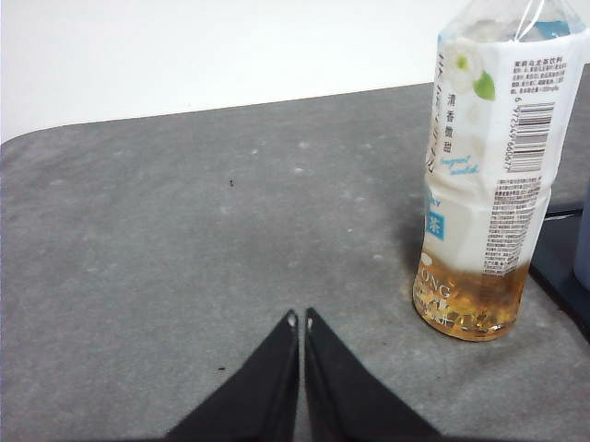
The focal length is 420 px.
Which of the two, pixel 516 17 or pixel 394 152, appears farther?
pixel 394 152

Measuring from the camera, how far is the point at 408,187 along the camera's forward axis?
1.364ft

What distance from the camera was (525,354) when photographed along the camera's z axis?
0.245m

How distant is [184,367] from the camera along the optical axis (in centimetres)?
25.3

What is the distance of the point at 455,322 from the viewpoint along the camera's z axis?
0.823 feet

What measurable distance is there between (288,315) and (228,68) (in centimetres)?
58.6

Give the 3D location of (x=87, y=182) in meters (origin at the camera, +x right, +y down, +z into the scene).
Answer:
(-0.244, -0.044, 0.477)

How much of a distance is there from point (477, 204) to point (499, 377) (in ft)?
0.333

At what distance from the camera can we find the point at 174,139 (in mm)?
577

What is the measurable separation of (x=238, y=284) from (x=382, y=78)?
488 millimetres

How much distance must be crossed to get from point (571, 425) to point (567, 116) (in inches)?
5.93

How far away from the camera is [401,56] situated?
65.8 centimetres

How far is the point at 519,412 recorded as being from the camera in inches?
8.50

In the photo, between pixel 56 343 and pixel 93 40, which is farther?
pixel 93 40

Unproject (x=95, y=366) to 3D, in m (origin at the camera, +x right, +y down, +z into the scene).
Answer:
(-0.127, 0.089, 0.258)

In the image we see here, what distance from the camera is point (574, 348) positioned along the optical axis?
245mm

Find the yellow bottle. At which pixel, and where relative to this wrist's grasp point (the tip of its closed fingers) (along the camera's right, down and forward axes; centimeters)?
[489,176], offset (8.6, -5.1, 7.3)

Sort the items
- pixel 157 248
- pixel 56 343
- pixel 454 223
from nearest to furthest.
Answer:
pixel 454 223
pixel 56 343
pixel 157 248
